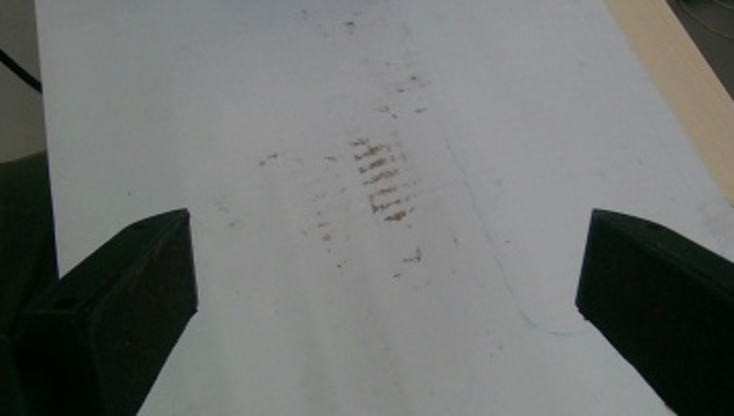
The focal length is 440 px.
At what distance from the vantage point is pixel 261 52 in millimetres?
369

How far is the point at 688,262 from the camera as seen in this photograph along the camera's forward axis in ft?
0.25

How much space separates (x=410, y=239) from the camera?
1.082 ft

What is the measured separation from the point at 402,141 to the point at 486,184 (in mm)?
73

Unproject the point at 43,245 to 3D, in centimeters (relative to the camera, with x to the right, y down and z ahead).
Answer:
(-32.5, 3.8, 42.7)

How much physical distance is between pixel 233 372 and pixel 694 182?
1.277 ft

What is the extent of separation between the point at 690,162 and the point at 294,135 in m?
0.33

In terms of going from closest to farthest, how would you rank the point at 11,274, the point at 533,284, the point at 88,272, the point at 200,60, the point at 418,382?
1. the point at 88,272
2. the point at 418,382
3. the point at 533,284
4. the point at 200,60
5. the point at 11,274

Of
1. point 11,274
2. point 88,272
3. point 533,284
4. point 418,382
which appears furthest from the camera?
point 11,274

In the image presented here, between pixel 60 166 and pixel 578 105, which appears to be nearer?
pixel 60 166

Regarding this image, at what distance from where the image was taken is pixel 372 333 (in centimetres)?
30.4

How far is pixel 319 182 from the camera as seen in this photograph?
336 millimetres

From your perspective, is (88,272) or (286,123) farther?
(286,123)

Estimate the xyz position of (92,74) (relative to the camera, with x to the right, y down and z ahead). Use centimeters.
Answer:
(-22.2, -10.8, 34.4)

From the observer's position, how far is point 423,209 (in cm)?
33.9

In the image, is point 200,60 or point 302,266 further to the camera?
point 200,60

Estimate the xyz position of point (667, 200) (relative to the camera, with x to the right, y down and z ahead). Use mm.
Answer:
(241, -6, 367)

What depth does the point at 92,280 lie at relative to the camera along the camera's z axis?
0.07m

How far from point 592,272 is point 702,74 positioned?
448 millimetres

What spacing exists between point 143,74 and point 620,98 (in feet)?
1.33

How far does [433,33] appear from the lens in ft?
1.30

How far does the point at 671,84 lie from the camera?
42.0cm

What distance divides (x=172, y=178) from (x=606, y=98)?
1.206 ft
